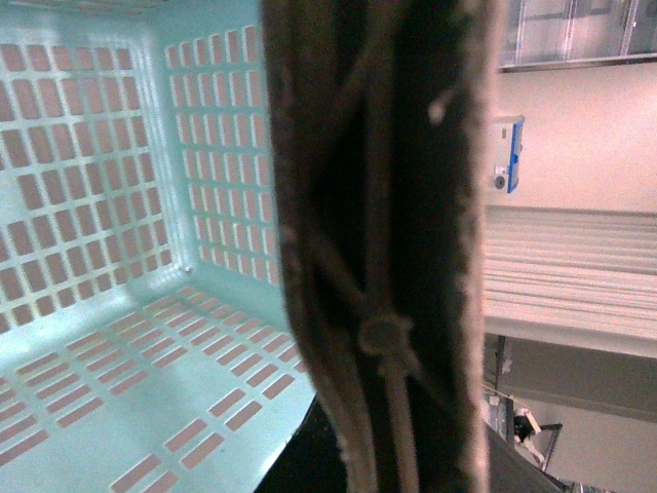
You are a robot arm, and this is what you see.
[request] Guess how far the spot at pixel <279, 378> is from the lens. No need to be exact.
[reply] approximately 27 cm
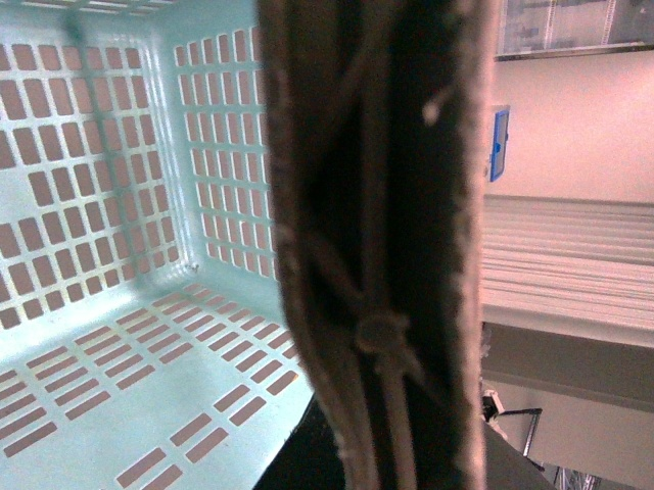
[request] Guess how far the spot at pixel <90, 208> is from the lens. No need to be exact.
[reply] approximately 29 cm
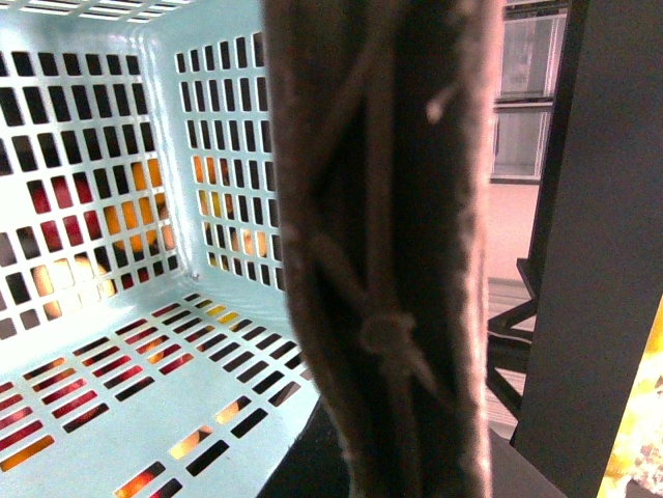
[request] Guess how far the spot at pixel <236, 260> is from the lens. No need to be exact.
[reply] approximately 33 cm
